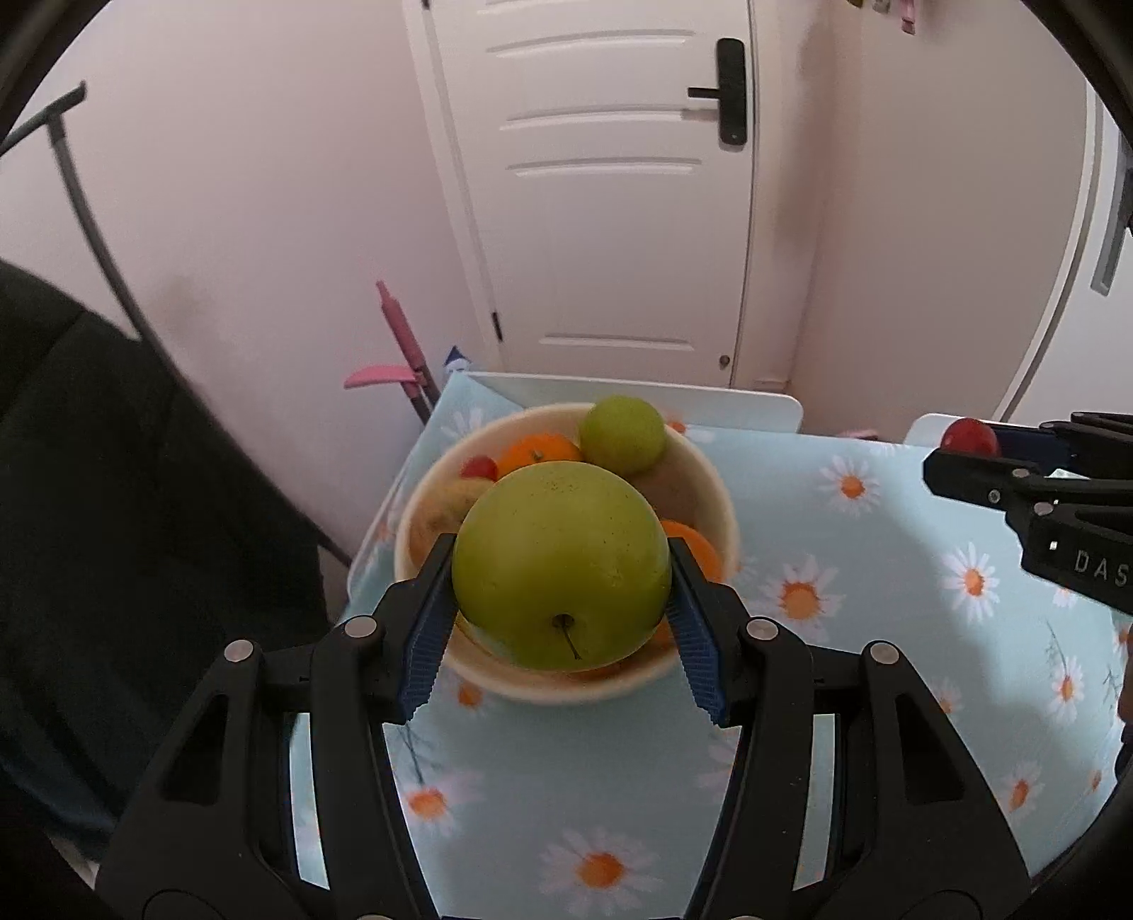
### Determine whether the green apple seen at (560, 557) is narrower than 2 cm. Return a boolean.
False

